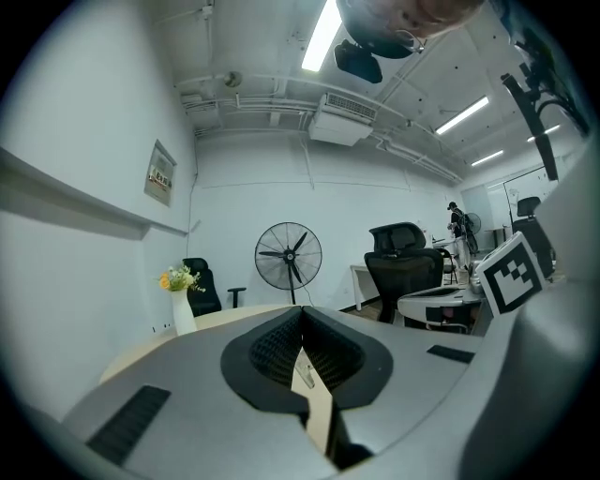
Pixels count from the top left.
From where the camera stands, is pixel x=337, y=153 or the standing fan located at x=289, y=256 closer? Tell me briefly. -> I'd say the standing fan located at x=289, y=256.
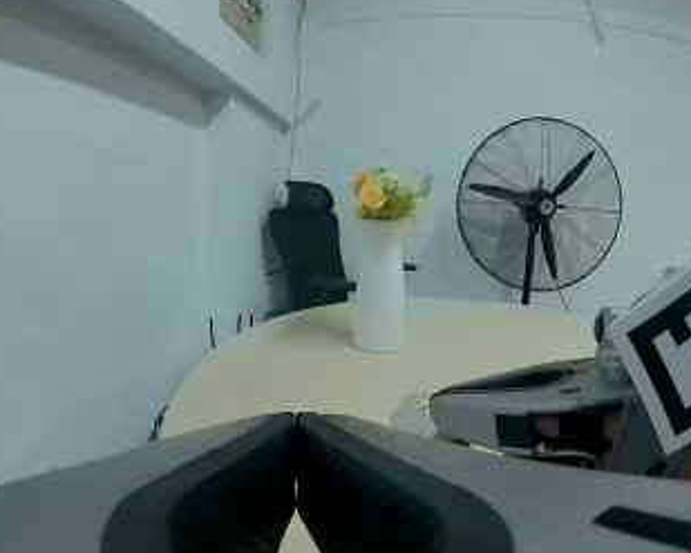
From where the camera stands, is pixel x=493, y=110 or the standing fan located at x=535, y=209 closer? Tell me briefly. -> I'd say the standing fan located at x=535, y=209.
